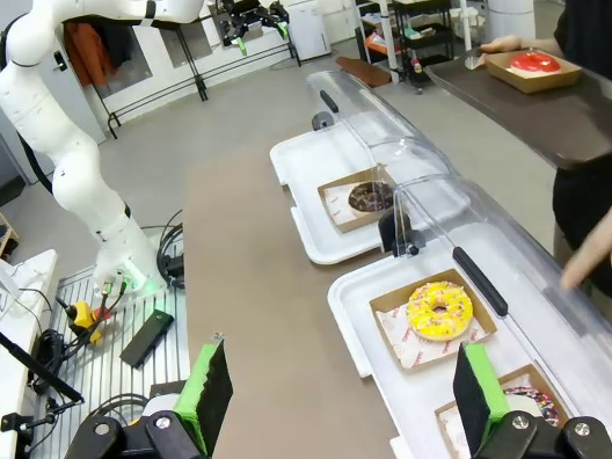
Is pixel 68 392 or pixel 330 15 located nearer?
pixel 68 392

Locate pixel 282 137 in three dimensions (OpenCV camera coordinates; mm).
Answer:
(-65, -250, 1126)

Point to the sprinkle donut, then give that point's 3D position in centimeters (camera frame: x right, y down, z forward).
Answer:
(540, 390), at (28.9, 19.9, 43.9)

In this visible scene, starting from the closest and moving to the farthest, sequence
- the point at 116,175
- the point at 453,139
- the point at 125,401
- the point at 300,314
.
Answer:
the point at 300,314, the point at 125,401, the point at 453,139, the point at 116,175

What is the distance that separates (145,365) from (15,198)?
400.7 cm

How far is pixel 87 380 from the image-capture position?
0.85 m

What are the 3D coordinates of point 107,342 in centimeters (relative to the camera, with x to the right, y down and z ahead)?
(-48.4, 27.2, 92.2)

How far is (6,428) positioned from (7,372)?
0.17m

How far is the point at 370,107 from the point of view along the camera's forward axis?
0.76 metres

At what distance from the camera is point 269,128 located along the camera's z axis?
306.0cm

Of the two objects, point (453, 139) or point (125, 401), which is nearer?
point (125, 401)

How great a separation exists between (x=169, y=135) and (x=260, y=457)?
3.43 meters

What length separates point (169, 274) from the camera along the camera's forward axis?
1019 mm

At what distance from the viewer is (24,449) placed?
0.70 m

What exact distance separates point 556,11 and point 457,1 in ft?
6.33

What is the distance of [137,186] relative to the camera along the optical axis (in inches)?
118.19

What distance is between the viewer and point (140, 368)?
33.33 inches

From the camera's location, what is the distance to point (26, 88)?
2.268 ft
